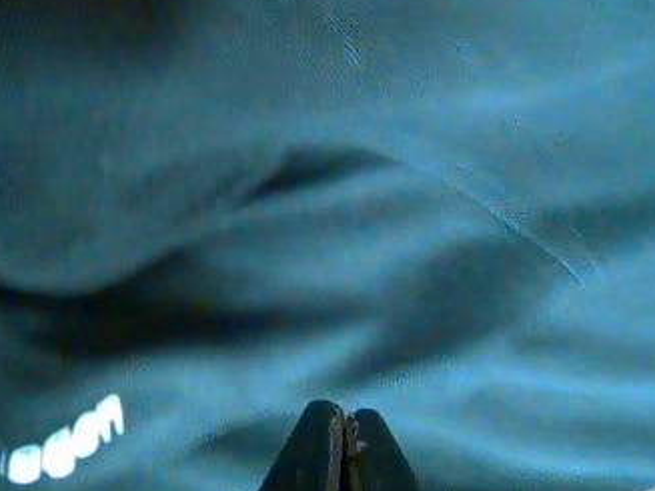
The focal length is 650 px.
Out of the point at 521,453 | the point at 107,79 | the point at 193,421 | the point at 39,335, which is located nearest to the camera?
the point at 107,79

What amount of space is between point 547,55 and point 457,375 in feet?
0.376

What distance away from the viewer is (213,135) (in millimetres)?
164

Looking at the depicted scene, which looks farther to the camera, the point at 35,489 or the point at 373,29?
the point at 35,489

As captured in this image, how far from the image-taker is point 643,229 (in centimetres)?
20.9

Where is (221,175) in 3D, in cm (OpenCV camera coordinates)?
(-2.8, -1.9, 17.2)

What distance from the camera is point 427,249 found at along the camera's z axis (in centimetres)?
20.1

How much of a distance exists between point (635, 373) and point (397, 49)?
6.69 inches

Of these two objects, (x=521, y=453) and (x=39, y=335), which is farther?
(x=521, y=453)

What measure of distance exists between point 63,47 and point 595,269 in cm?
17.3

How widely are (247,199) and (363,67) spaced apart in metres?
0.048

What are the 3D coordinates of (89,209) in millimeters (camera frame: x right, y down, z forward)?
(-62, -10, 172)

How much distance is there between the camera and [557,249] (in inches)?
8.21

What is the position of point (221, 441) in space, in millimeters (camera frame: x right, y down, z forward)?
(-37, 69, 234)

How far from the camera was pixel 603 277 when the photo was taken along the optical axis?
217 mm

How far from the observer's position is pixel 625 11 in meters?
0.161

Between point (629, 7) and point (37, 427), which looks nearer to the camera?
point (629, 7)

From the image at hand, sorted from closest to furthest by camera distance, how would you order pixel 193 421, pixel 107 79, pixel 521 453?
1. pixel 107 79
2. pixel 193 421
3. pixel 521 453

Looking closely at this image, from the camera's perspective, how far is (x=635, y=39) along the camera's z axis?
0.550 feet

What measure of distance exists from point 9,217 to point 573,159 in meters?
0.159

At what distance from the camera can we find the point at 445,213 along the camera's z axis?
194 mm

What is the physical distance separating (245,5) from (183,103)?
0.029 meters

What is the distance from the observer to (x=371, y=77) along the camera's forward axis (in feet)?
0.529
